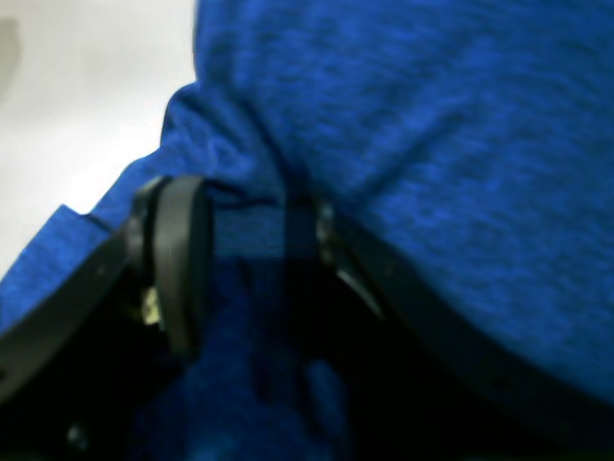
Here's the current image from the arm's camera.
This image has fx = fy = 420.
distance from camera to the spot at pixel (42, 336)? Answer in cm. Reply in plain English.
Looks like 6.1 cm.
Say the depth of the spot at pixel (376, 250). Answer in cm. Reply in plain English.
About 8.8 cm.
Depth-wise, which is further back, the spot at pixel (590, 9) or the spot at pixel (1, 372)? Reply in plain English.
The spot at pixel (590, 9) is more distant.
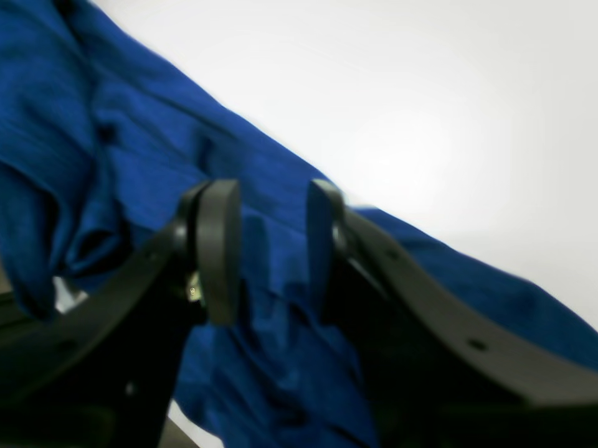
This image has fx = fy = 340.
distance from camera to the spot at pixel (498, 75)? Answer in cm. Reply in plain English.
Looks like 15.9 cm.
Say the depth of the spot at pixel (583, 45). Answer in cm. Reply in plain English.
About 15.2 cm.
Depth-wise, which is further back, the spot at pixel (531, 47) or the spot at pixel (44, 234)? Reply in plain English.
The spot at pixel (44, 234) is more distant.
